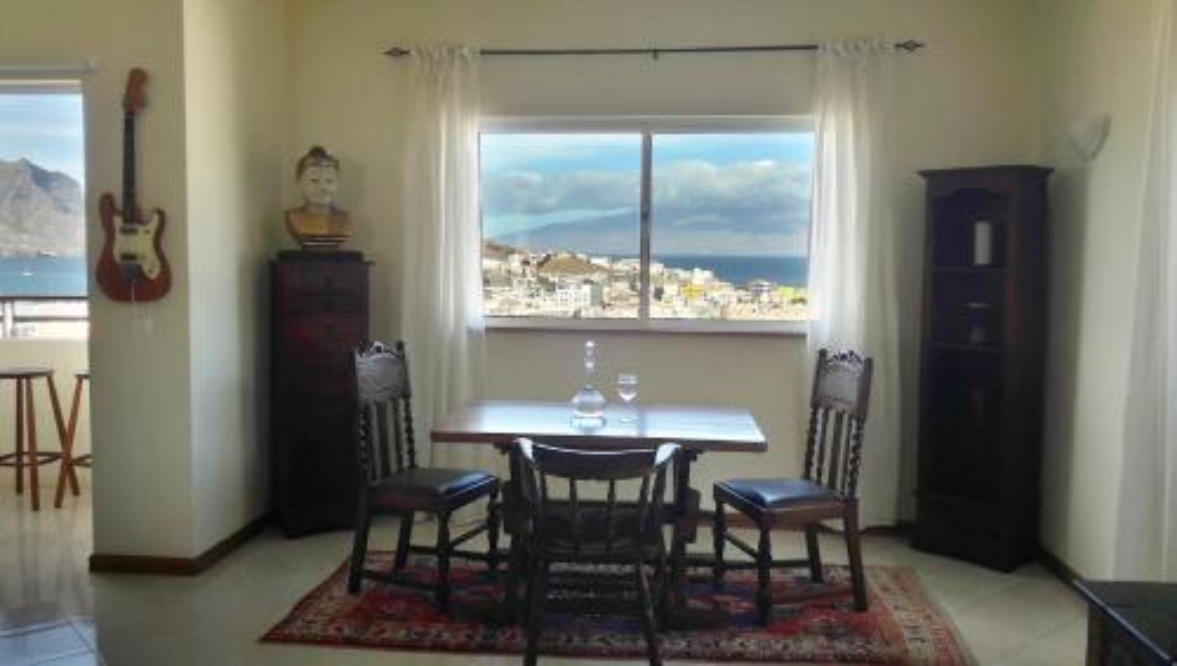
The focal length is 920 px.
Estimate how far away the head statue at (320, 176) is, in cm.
438.3
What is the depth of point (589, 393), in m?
3.518
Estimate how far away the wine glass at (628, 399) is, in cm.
358.0
